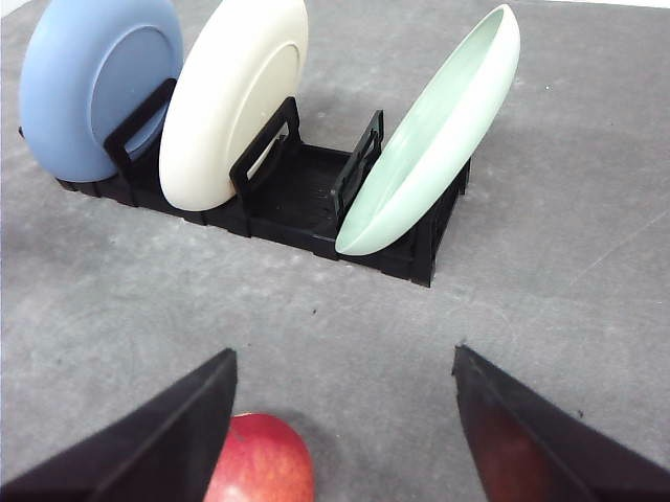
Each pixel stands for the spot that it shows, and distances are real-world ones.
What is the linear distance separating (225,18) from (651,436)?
0.369 m

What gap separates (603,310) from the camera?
0.344 m

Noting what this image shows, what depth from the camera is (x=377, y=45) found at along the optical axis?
1.974ft

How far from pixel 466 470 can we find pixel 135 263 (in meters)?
0.319

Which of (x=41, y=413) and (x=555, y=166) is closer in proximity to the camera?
(x=41, y=413)

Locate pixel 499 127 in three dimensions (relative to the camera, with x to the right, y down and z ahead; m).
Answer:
(0.157, -0.124, 0.480)

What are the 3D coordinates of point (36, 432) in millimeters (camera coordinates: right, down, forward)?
(-220, 131, 338)

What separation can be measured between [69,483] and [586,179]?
1.467ft

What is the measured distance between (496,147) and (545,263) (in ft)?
0.462

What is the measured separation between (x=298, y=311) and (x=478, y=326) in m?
0.138

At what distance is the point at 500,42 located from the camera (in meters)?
0.259

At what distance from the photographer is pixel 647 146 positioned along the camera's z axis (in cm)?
43.8

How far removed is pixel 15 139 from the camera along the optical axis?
0.568m

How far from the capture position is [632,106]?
47.5 centimetres

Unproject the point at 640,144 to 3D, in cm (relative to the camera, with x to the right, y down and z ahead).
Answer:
(27.4, -9.7, 44.1)

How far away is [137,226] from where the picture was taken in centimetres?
45.5

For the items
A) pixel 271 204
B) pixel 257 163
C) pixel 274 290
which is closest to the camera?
pixel 274 290

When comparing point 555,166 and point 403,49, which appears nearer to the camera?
point 555,166

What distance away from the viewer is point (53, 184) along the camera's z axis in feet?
1.667

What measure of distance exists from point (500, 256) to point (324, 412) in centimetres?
18.6

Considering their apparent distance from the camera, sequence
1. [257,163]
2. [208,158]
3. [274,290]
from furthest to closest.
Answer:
[257,163] > [274,290] > [208,158]

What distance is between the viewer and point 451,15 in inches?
24.57

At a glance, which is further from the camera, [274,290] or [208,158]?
[274,290]
